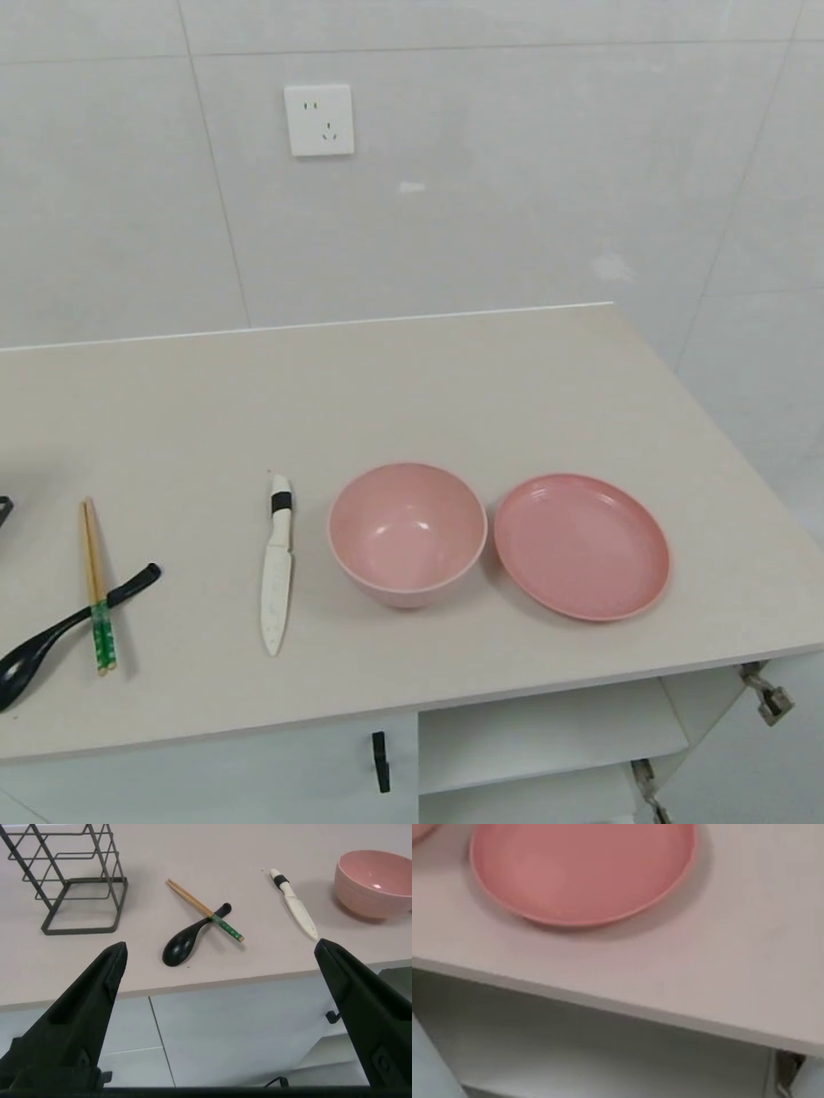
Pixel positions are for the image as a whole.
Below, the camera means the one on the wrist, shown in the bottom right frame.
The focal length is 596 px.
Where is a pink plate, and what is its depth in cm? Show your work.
Location: (582, 841)
Edges: (469, 844), (697, 844)
Apparent size = 697 - 469 = 228 px
Real size ≈ 17.1 cm
Distance = focal length × real size / apparent size = 596 × 17.1 / 228 = 44.7 cm
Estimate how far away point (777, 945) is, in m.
0.394
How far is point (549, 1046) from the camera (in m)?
0.773
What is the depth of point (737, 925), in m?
0.407
